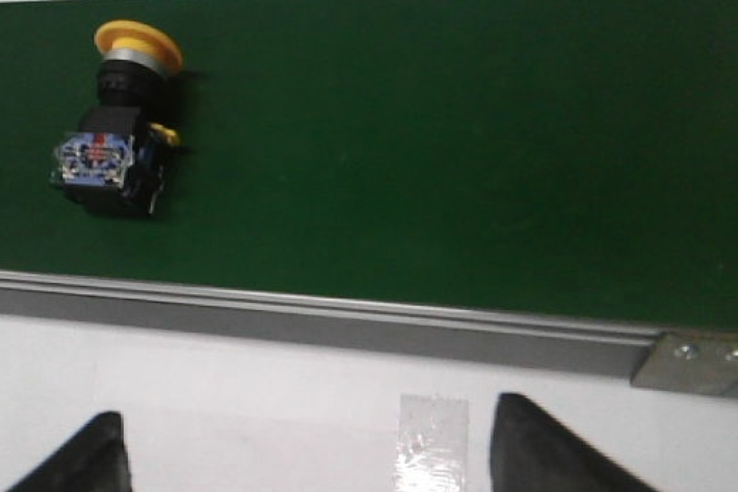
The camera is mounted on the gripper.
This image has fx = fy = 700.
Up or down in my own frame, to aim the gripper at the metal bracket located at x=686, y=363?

Down.

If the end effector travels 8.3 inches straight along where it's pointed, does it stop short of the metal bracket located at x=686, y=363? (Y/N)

N.

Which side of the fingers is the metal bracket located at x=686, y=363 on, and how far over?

Right: 5.4 inches.

